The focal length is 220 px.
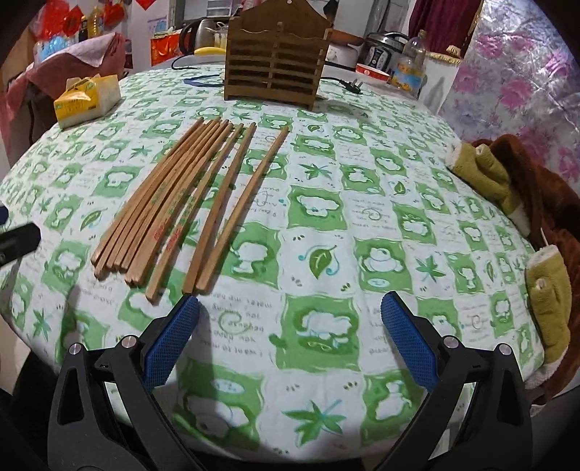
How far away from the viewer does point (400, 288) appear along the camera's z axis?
0.449ft

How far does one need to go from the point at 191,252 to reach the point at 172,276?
0.020 metres

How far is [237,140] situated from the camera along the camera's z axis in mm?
219

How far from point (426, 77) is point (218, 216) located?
109.2 centimetres

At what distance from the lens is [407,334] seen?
80mm

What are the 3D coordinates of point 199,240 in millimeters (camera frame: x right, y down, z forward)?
(-60, 6, 137)

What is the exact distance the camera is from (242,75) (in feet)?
0.876

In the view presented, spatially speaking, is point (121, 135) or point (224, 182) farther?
point (121, 135)

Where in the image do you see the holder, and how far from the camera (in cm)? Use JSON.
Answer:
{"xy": [277, 59], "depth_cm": 24.7}

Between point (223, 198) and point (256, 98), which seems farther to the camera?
point (256, 98)

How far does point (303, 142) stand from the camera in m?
0.233

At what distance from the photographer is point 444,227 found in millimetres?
186

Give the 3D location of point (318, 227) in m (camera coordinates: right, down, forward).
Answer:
(0.020, -0.003, 0.159)

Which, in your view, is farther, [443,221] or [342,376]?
[443,221]

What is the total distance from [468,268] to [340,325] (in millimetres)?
143

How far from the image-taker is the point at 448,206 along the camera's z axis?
0.212 meters

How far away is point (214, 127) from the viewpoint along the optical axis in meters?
0.227

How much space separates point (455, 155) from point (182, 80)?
0.536 m
